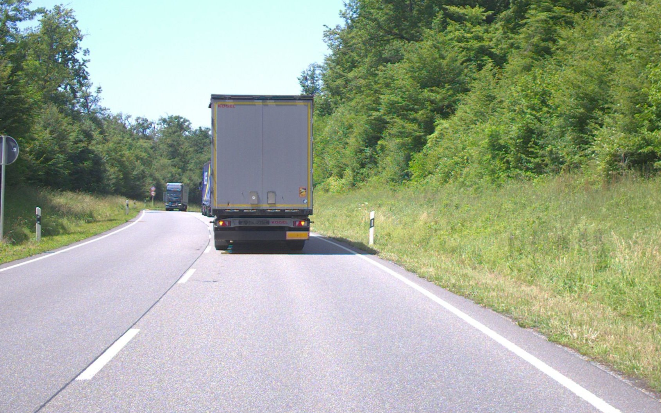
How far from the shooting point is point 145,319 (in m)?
15.9

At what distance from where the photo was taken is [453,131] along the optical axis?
73194 millimetres

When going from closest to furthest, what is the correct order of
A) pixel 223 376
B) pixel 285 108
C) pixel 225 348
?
pixel 223 376 → pixel 225 348 → pixel 285 108

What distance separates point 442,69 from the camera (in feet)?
256

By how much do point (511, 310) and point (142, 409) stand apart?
8712 millimetres

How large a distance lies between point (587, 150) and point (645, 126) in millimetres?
7276

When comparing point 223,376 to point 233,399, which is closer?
point 233,399

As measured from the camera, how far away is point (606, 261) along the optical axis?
21184mm

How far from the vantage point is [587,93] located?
43539 mm

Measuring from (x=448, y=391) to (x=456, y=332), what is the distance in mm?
4454

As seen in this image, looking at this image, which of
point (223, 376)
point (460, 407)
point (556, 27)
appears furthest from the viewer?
point (556, 27)

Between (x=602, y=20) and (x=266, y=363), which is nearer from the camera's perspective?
(x=266, y=363)

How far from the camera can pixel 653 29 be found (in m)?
38.9

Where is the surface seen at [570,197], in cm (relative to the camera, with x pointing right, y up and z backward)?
(673, 25, -3761)

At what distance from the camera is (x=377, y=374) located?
11.2 meters

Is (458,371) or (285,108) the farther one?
(285,108)

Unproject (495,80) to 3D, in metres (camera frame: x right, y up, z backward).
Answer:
(8.32, 6.29, -67.36)

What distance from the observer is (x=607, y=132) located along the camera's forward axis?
40.8 meters

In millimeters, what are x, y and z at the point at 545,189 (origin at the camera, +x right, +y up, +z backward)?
(6920, 538, -43088)

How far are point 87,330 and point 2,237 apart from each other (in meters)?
25.4

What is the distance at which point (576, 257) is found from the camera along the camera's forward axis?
2329 cm

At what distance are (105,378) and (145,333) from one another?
343 centimetres

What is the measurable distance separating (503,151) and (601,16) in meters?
6.53
